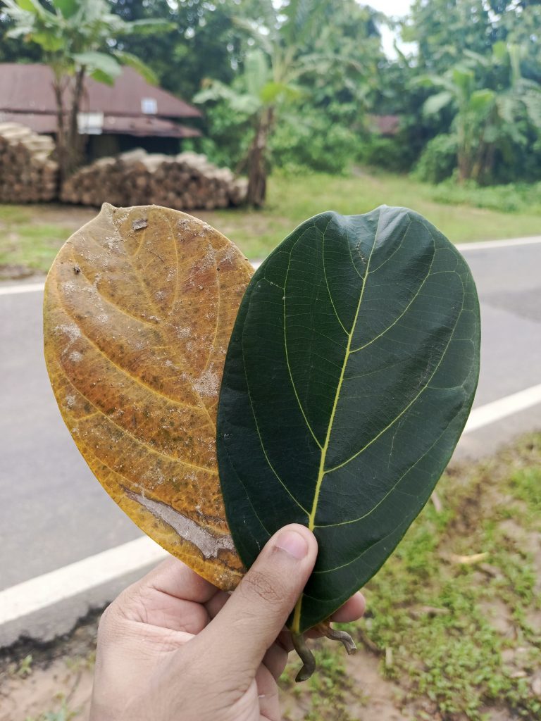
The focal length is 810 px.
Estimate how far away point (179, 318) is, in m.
0.351
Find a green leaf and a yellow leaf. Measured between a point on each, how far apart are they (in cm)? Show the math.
Green leaf: pixel (347, 393), depth ≈ 33.6 cm
Yellow leaf: pixel (148, 370), depth ≈ 34.8 cm
Gap in the image plane ≈ 8.5 cm
Depth gap = 34.8 - 33.6 = 1.2 cm
Distance = √(gap in the image plane² + depth gap²) = √(8.5² + 1.2²) = 8.6 cm
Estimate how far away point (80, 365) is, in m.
0.344
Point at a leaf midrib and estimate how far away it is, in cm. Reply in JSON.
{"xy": [332, 415], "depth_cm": 33.7}
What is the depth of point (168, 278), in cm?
35.3
